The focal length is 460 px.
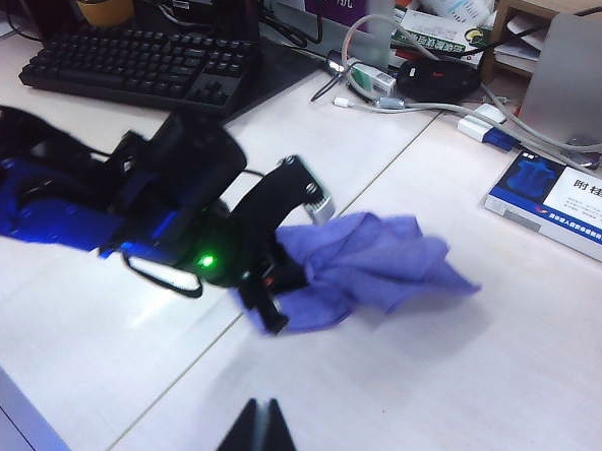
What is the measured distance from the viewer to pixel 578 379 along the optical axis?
0.403m

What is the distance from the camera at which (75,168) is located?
0.977ft

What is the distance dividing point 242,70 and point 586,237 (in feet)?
1.573

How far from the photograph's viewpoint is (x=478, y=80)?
0.622 metres

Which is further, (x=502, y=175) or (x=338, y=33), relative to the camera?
(x=338, y=33)

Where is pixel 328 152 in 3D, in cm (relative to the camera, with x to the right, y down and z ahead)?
(3.7, -9.6, 61.1)

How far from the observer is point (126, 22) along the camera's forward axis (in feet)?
2.582

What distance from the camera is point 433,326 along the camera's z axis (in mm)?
443

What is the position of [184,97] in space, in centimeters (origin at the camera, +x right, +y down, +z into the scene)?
(-16.2, -17.9, 64.5)

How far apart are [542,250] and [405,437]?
25.2cm

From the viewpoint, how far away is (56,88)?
0.716 metres

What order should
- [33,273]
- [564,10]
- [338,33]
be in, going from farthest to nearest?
[338,33]
[564,10]
[33,273]

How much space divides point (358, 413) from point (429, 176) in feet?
1.000

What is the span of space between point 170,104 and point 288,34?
22.1 centimetres

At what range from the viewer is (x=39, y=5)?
74.4 cm

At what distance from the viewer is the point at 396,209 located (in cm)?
54.0

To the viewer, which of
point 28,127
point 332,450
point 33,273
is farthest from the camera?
point 33,273

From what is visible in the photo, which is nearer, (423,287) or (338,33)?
(423,287)

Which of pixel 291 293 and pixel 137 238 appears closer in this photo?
pixel 137 238

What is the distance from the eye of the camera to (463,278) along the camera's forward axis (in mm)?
449

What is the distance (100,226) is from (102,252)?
37 mm

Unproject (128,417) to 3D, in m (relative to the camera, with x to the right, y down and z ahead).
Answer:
(-0.149, 0.167, 0.404)

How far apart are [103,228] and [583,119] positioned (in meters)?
0.530
